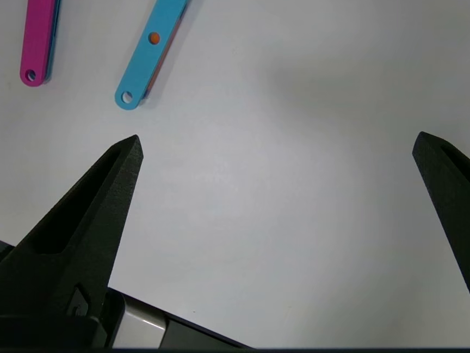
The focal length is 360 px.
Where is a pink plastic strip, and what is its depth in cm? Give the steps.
Pixel: (41, 14)
Edges: (26, 21), (53, 24)
Apparent span = √((53 - 26)² + (24 - 21)²) = 27 px
Actual span ≈ 2.2 cm
Distance from the camera = focal length × actual span / apparent span = 360 × 2.2 / 27 = 29.3 cm
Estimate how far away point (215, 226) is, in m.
0.304
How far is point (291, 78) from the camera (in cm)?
27.4
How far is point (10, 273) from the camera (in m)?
0.072
